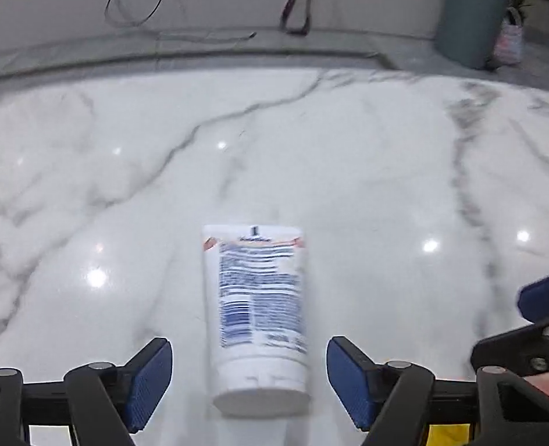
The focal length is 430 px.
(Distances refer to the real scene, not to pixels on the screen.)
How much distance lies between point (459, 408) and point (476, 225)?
23.1 cm

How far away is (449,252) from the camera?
26.8cm

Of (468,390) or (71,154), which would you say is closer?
(468,390)

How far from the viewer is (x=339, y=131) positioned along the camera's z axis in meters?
0.349

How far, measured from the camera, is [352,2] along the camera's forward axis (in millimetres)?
1509

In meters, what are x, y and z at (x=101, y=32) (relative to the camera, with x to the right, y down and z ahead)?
(-0.618, -0.701, 1.382)

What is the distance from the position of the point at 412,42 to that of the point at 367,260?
1.668m

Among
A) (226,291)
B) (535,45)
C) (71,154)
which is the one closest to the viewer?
(226,291)

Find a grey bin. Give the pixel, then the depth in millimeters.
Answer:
[477,15], 1396 millimeters

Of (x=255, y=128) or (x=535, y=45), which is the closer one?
(x=255, y=128)

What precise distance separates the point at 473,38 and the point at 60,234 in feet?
5.557

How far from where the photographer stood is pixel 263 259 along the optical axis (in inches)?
8.96

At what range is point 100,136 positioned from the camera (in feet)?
1.036

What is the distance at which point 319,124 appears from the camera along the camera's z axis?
352mm

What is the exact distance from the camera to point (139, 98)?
1.175 ft

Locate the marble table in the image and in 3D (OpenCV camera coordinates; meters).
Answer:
[72,204], at (-0.132, -0.013, 0.264)

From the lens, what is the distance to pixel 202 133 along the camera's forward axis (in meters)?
0.328

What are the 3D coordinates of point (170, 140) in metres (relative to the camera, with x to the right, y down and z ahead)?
(-0.079, -0.063, 0.318)

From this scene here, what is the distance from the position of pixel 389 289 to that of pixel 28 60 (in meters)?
1.524
